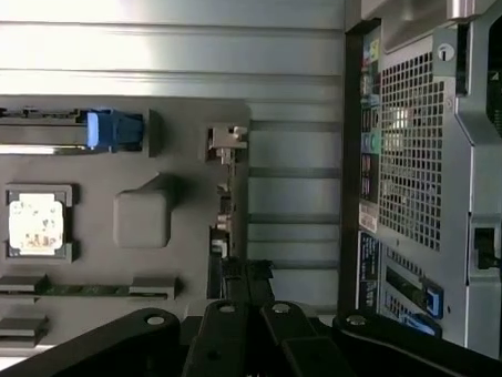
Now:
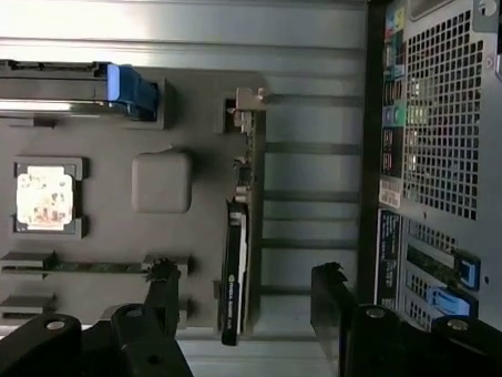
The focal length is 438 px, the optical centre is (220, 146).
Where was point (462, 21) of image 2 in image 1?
[427, 61]
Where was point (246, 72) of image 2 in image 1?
[230, 100]
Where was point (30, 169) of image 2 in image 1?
[22, 196]
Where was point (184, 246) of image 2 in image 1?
[171, 268]
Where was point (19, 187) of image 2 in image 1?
[11, 214]
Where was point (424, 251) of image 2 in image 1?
[401, 274]
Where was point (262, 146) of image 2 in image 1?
[243, 175]
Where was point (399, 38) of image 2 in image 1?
[374, 68]
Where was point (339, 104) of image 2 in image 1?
[321, 129]
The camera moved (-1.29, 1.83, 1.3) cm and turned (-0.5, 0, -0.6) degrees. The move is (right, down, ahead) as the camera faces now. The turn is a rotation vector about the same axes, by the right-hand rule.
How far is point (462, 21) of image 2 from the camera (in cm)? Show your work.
Match in image 1: (427, 61)
Lens distortion: small
With the camera's turn undone = (427, 61) rotated by (0.5, 0, 0.6) degrees = (428, 59)
Shift in y = 59 - 21 = 38 px
Pixels from centre = 59 - 146 = -87 px
Depth = (focal length * move down - pixels from centre * move ahead) / shift = (438 * 1.83 - (-87) * 1.3) / 38 = (801.54 - (-113.1)) / 38 = 914.64 / 38 = 24.1 cm
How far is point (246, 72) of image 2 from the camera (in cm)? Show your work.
Match in image 1: (230, 100)
Lens distortion: small
With the camera's turn undone = (230, 100) rotated by (0.5, 0, 0.6) degrees = (231, 96)
Shift in y = 96 - 72 = 24 px
Pixels from centre = 96 - 146 = -50 px
Depth = (focal length * move down - pixels from centre * move ahead) / shift = (438 * 1.83 - (-50) * 1.3) / 24 = (801.54 - (-65)) / 24 = 866.54 / 24 = 36.1 cm
